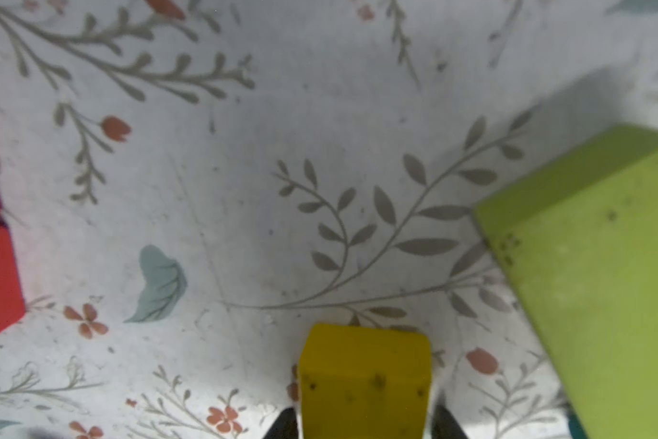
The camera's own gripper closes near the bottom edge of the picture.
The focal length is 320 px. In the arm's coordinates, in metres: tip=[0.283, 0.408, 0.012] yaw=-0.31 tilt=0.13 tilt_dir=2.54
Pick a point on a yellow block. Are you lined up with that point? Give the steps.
Yellow block: pixel (362, 423)
Going straight down, the gripper lands at: (370, 425)
Error right in the image ≈ 0.000 m
Error up in the image ≈ 0.018 m
Image right, in the arm's axes = (cos(yaw), sin(yaw)) = (cos(-0.31), sin(-0.31)) = (0.952, -0.305)
Image up, in the arm's axes = (-sin(yaw), cos(yaw)) = (0.305, 0.952)
Move = error right * image right + error up * image up = 0.000 * (0.952, -0.305) + 0.018 * (0.305, 0.952) = (0.005, 0.017) m
New position = tip + move = (0.283, 0.408) + (0.005, 0.017) = (0.288, 0.425) m
Distance to move = sqrt(0.005^2 + 0.017^2) = 0.018 m
Lined up (within 0.02 m)? 0.018 < 0.02, so yes
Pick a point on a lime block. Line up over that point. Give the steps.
Lime block: pixel (615, 289)
Going straight down, the gripper lands at: (370, 425)
Error right in the image ≈ 0.044 m
Error up in the image ≈ 0.056 m
Image right, in the arm's axes = (cos(yaw), sin(yaw)) = (cos(-0.31), sin(-0.31)) = (0.952, -0.305)
Image up, in the arm's axes = (-sin(yaw), cos(yaw)) = (0.305, 0.952)
Move = error right * image right + error up * image up = 0.044 * (0.952, -0.305) + 0.056 * (0.305, 0.952) = (0.059, 0.040) m
New position = tip + move = (0.283, 0.408) + (0.059, 0.040) = (0.342, 0.448) m
Distance to move = sqrt(0.059^2 + 0.040^2) = 0.071 m
Lined up to begin with (within 0.02 m)? 0.071 >= 0.02, so no
